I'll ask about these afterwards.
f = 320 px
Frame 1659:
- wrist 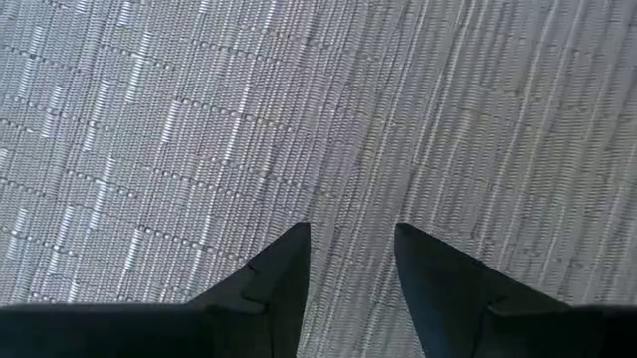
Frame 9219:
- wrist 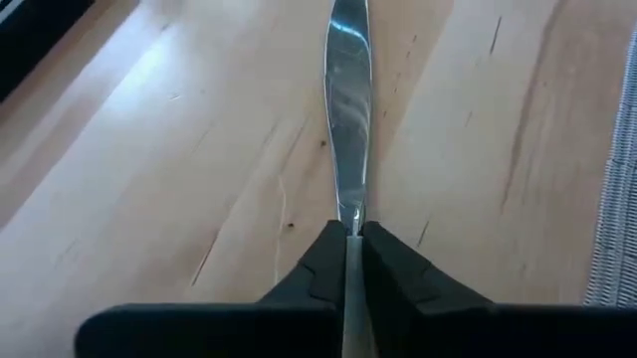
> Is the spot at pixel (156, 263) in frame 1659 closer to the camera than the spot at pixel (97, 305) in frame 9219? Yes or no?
no
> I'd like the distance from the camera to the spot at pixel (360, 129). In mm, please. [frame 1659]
130
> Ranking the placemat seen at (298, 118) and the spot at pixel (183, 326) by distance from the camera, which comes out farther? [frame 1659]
placemat seen at (298, 118)
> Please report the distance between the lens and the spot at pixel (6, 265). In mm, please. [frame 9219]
106
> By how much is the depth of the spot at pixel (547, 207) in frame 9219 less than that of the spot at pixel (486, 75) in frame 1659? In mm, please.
32
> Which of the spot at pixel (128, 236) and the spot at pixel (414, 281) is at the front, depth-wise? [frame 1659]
spot at pixel (414, 281)
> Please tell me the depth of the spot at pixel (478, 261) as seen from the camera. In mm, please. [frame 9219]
91
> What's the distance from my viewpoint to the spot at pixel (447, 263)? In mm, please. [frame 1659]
74
